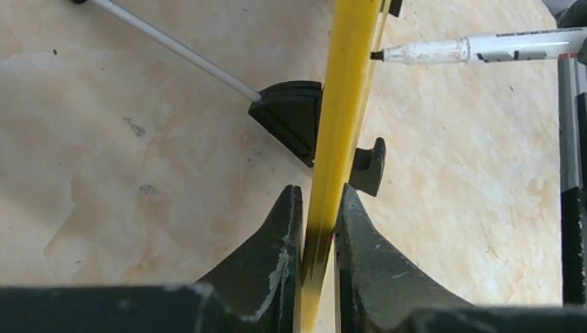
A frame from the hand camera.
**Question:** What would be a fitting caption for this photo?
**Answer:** A gripper reaches toward a long yellow object on a pale mottled surface, with a marker nearby.

**Question:** Give the depth of the marker at (487, 48) relative to the camera.
**Answer:** Relative to the camera, the marker at (487, 48) sits at a depth of 16.9 cm.

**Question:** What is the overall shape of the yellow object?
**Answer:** Long and straight, like a bar

**Question:** What is the depth value of pixel (293, 117)?
**Answer:** The image puts pixel (293, 117) at a depth of 22.7 cm.

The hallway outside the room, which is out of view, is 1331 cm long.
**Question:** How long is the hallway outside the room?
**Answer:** The hallway outside the room is 1331 cm long.

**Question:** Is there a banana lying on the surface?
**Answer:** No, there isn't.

